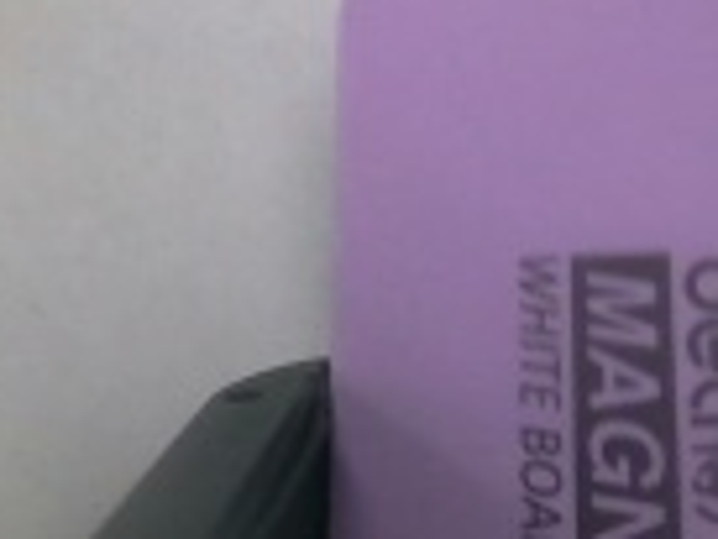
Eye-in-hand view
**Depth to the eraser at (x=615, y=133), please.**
83 mm.

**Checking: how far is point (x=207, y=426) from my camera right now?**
85 mm.

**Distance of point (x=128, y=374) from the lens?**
133 mm.

